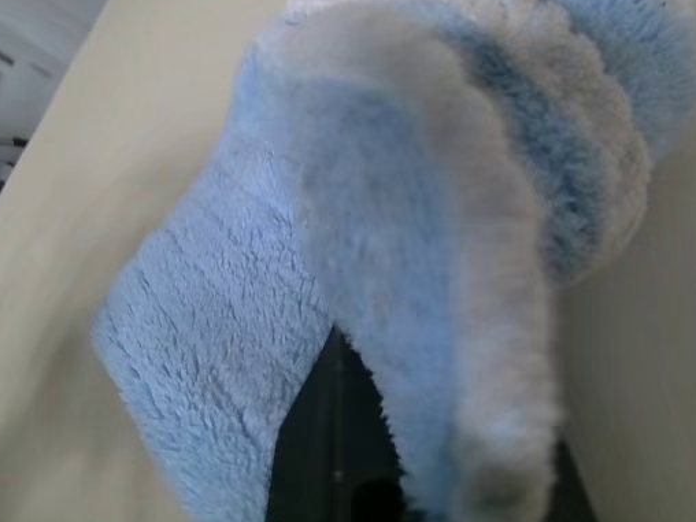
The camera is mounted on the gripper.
Operator: distance camera pixel column 576, row 130
I need it in mm. Roughly is fine.
Robot: Around 74 millimetres.
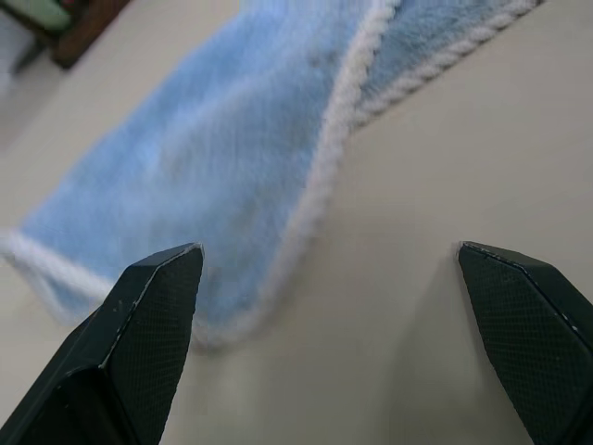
Operator: distance camera pixel column 324, row 242
I need it in mm. Roughly is fine.
Robot: Around 121 millimetres.
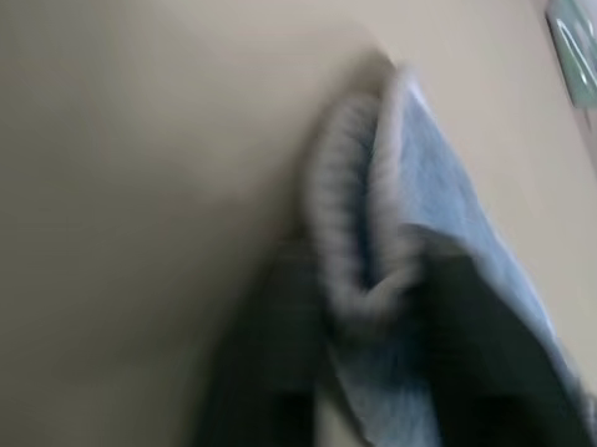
Operator: distance camera pixel column 207, row 75
I need it in mm. Roughly is fine.
Robot: Around 93 millimetres.
